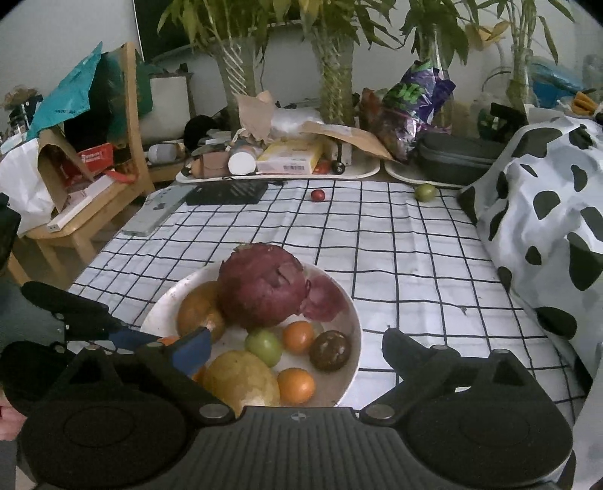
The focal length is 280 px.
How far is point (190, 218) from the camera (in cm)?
44.7
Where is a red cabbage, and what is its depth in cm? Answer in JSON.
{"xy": [262, 288], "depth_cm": 21.7}
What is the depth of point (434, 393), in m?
0.058
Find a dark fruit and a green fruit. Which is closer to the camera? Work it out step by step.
Dark fruit: at (331, 351), depth ≈ 20.8 cm
Green fruit: at (425, 191), depth ≈ 40.2 cm
Compare the depths: 20.8 < 40.2
Closer to the camera: dark fruit
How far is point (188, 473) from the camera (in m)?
0.036
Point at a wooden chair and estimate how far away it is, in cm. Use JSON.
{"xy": [86, 210], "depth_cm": 65.0}
